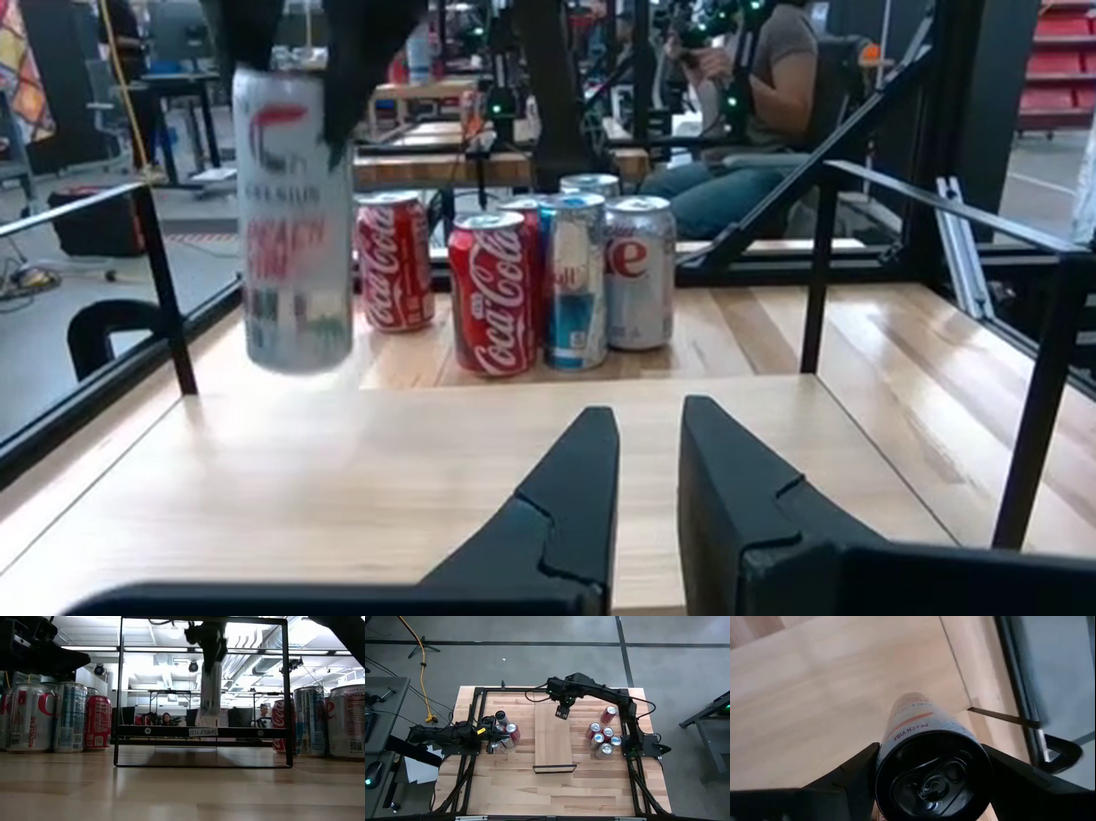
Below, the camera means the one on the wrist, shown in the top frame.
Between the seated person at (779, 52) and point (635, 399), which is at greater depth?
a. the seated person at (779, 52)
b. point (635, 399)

a

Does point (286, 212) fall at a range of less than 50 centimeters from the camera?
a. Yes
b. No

a

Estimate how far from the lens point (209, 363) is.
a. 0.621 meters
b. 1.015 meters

a

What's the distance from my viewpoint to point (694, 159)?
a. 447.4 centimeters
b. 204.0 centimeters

b

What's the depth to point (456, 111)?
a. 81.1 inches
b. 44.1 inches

a

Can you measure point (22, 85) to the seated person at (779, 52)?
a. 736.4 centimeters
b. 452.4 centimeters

b

